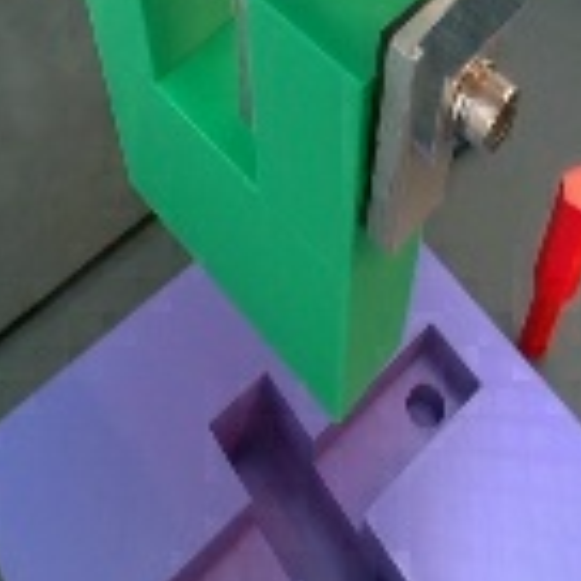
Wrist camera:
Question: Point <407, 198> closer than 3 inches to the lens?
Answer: no

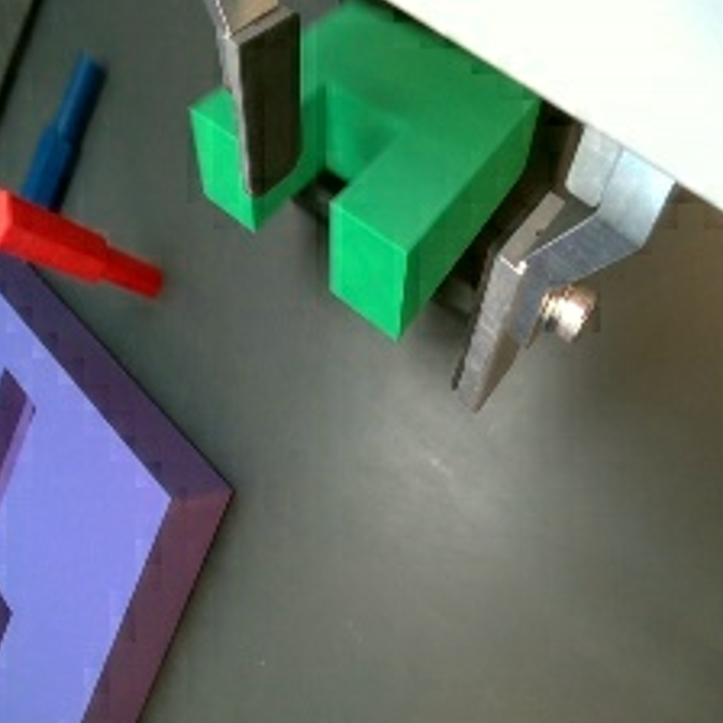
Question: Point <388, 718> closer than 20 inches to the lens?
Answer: yes

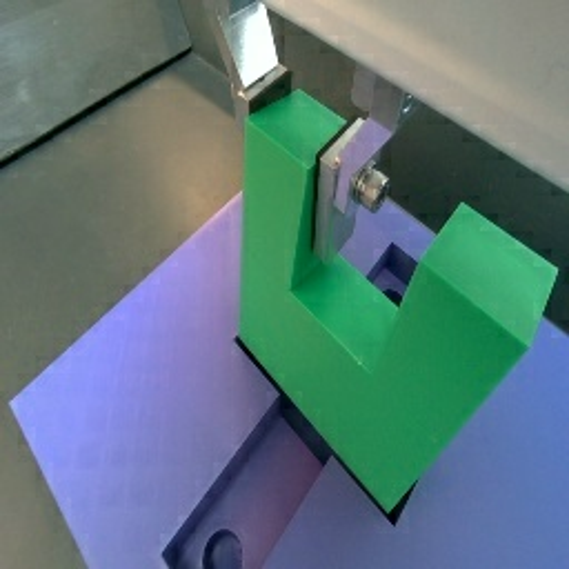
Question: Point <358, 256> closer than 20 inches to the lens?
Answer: yes

